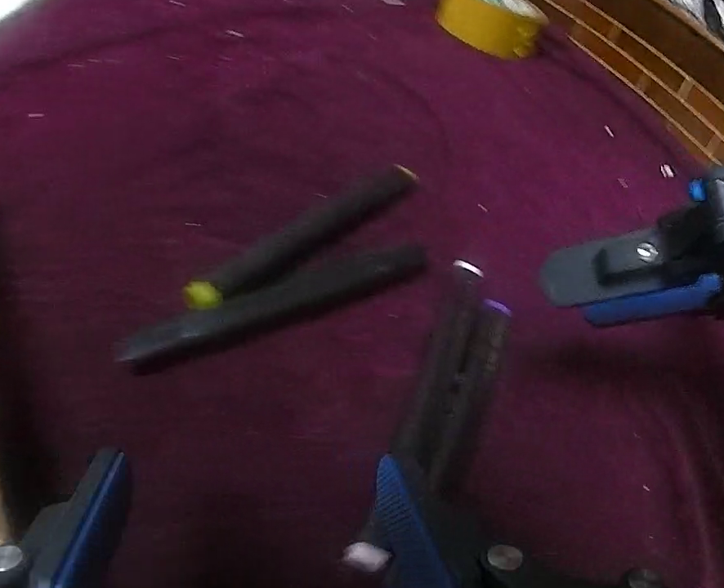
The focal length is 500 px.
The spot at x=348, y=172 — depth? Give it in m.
0.280
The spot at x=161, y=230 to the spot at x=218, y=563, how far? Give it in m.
0.154
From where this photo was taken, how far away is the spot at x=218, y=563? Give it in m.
0.144
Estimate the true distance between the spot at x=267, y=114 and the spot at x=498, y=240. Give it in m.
0.159
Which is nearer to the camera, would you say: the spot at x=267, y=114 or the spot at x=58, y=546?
spot at x=58, y=546
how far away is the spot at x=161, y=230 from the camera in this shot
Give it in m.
0.225
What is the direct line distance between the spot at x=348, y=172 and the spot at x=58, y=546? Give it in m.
0.245
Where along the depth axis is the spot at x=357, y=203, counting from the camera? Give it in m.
0.250
